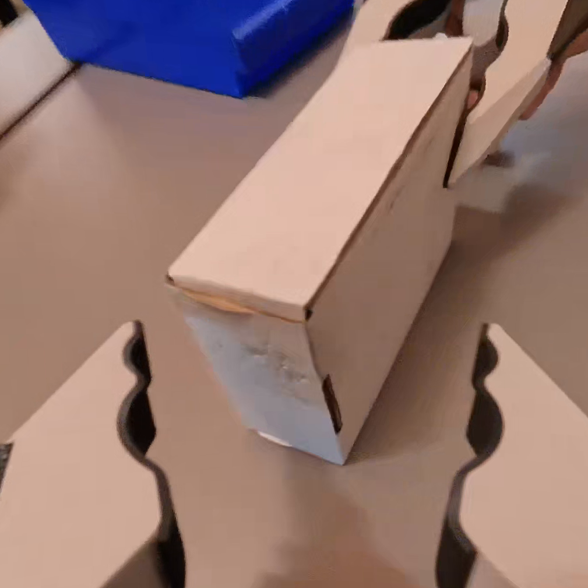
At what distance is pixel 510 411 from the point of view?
9.1 centimetres

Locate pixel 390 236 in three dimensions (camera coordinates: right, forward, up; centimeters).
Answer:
(3.5, 17.4, 1.9)

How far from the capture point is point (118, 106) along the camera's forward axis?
479mm

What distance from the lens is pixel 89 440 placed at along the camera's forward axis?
0.086m

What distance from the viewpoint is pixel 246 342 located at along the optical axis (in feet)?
0.494

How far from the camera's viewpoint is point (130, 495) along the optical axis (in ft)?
0.242

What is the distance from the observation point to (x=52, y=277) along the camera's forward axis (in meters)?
0.328

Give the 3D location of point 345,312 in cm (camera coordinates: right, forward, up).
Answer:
(1.7, 15.2, -0.7)

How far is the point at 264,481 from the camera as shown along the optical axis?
0.668 ft

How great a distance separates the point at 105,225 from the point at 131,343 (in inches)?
10.39

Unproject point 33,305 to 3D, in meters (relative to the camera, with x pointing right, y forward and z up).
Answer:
(-0.168, 0.313, -0.011)

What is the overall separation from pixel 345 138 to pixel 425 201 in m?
0.047

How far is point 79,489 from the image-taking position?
75mm

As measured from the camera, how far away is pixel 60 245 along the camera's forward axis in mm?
350
